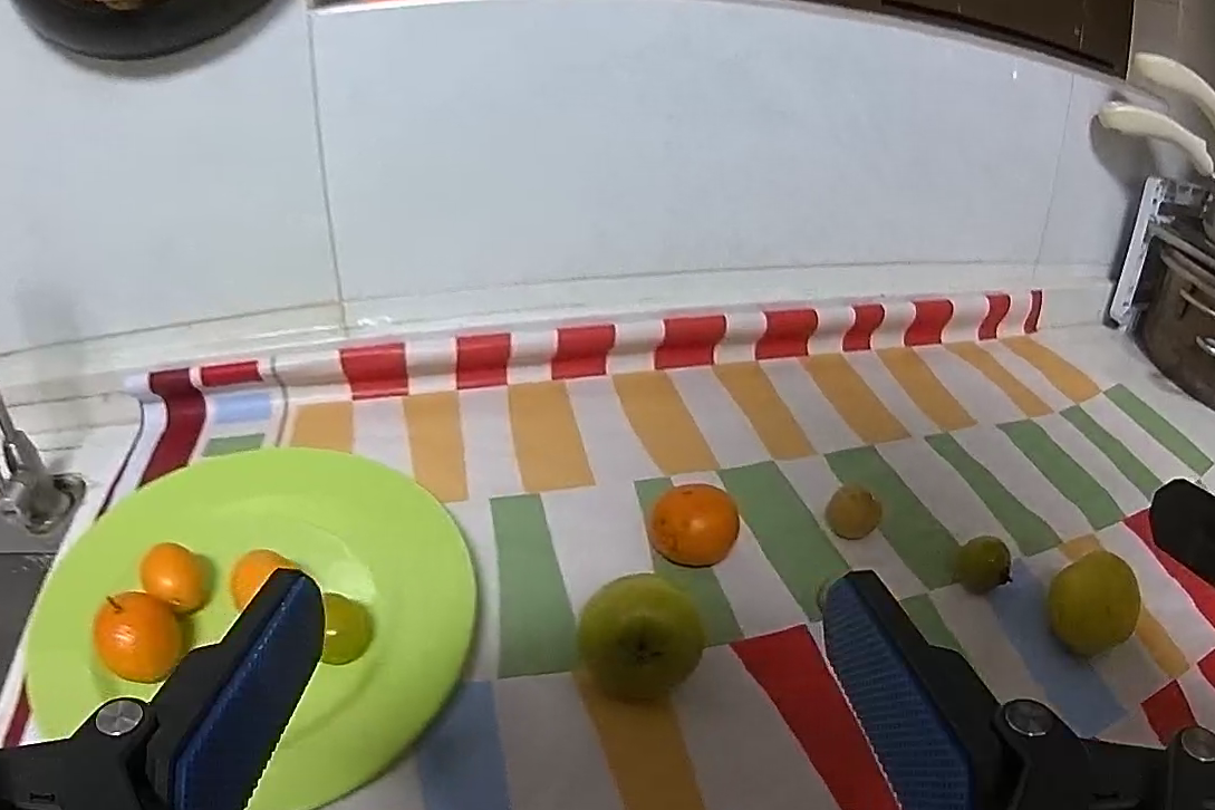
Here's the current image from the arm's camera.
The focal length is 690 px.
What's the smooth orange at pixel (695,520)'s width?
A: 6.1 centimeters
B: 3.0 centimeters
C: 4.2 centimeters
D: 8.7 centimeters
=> C
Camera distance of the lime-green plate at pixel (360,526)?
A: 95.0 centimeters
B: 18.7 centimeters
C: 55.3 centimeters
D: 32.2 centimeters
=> D
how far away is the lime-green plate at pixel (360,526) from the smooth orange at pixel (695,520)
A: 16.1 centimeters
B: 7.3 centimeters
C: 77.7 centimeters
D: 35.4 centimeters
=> A
